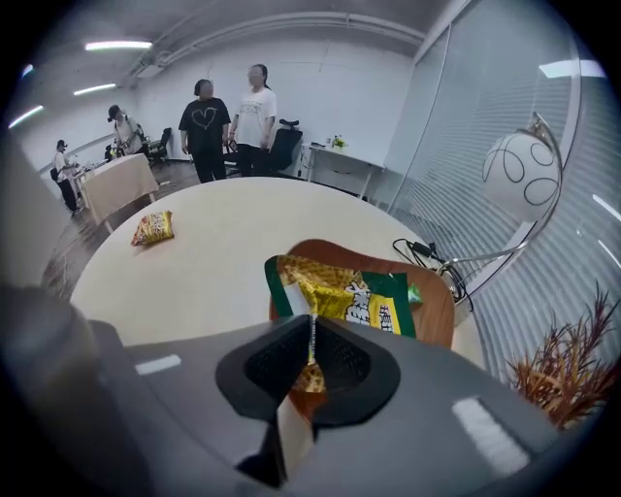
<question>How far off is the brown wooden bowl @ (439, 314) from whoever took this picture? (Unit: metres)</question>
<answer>0.157 metres.</answer>
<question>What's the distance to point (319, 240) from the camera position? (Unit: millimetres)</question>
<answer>195 millimetres.</answer>
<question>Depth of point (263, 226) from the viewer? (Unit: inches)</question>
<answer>13.6 inches.</answer>
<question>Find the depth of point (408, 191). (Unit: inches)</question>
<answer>38.3 inches.</answer>
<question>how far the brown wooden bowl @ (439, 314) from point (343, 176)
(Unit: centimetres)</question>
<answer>246.9 centimetres.</answer>
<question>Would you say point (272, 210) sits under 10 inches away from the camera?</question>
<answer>No.</answer>
